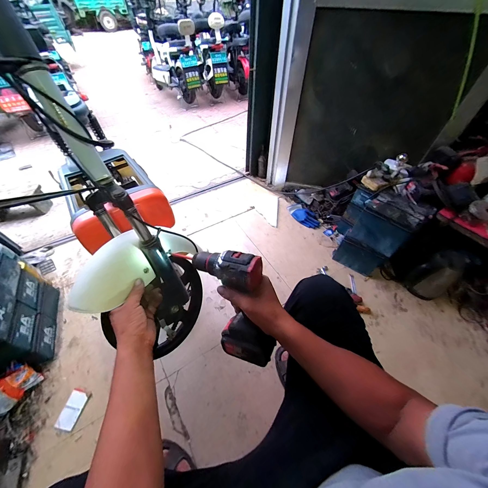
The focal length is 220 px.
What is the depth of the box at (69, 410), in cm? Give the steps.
Edges: (82, 390), (61, 431)
Real span ≈ 14.8 cm
Span in the image = √((82 − 61)² + (431 − 390)²) = 46 px
Distance = focal length × real span / span in the image = 220 × 14.8 / 46 = 70.8 cm
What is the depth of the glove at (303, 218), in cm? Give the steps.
Edges: (288, 206), (320, 226)
Real span ≈ 21.6 cm
Span in the image = √((320 − 288)² + (226 − 206)²) = 38 px
Distance = focal length × real span / span in the image = 220 × 21.6 / 38 = 125.1 cm
